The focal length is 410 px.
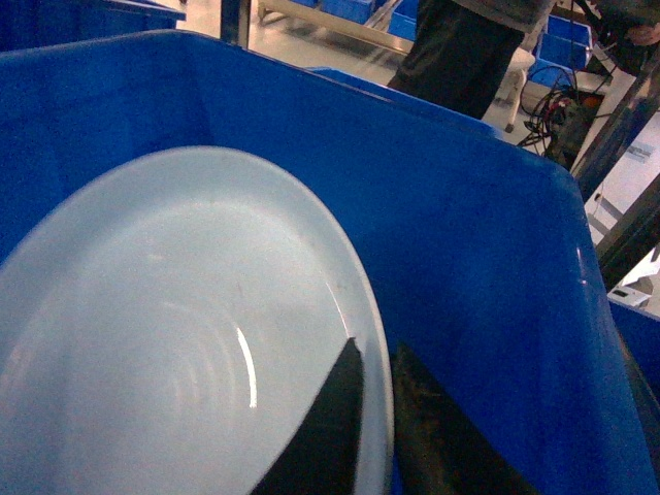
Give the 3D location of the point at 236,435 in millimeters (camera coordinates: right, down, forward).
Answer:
(-28, 51, 117)

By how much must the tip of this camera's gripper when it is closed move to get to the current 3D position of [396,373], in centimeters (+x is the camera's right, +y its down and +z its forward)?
(0.3, 0.1, -1.8)

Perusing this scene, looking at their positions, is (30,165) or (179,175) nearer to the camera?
(179,175)

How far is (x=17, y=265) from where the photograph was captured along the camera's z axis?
16.1cm

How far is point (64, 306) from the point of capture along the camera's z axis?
160 millimetres

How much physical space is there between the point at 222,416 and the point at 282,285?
0.138 ft

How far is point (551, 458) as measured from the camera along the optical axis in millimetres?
137

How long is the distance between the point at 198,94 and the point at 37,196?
0.511 ft

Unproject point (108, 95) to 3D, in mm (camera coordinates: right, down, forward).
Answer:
(-158, -113, 286)

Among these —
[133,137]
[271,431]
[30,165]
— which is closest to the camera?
[271,431]

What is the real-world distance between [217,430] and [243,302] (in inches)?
1.52

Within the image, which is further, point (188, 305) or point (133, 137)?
point (133, 137)

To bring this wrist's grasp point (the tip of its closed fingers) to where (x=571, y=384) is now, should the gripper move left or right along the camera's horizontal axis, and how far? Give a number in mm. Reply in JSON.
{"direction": "right", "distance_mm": 74}

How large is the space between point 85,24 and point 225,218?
2.186 ft

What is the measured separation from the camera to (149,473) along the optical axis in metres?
0.12

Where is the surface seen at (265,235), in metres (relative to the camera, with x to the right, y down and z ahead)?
(-0.023, -0.007, 0.136)

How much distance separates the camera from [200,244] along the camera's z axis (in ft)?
0.48

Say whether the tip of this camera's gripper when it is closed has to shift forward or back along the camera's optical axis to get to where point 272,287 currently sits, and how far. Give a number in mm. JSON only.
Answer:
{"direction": "forward", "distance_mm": 29}

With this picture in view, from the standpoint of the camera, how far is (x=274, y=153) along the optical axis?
0.36 metres

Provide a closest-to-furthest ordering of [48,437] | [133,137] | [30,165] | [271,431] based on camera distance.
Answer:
[271,431], [48,437], [30,165], [133,137]

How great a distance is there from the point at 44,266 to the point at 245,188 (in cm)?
9.3

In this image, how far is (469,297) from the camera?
0.35 m

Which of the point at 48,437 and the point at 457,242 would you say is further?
the point at 457,242

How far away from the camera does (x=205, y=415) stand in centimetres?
12.2

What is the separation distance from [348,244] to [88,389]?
4.17 inches

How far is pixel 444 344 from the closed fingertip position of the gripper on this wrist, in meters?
0.27

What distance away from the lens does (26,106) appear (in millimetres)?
236
